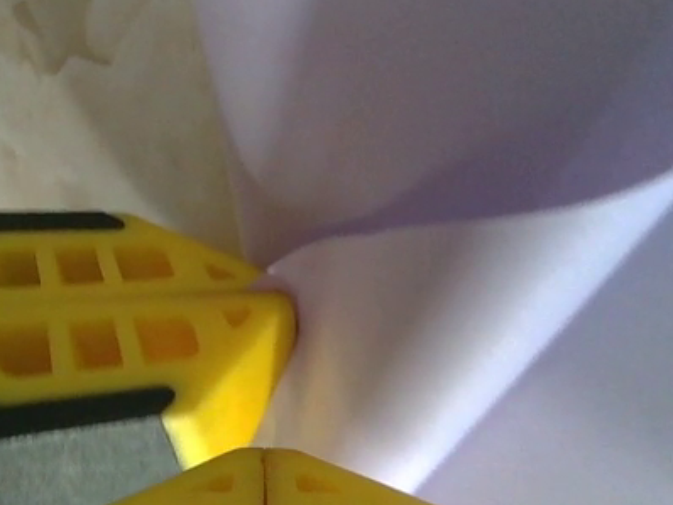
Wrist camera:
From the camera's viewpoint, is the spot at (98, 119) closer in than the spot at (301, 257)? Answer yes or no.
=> no
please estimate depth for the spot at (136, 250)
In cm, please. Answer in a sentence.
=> That's 12 centimeters.
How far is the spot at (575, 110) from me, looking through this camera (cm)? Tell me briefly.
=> About 9 centimeters.
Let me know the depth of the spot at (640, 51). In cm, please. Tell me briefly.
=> 8 centimeters, roughly.
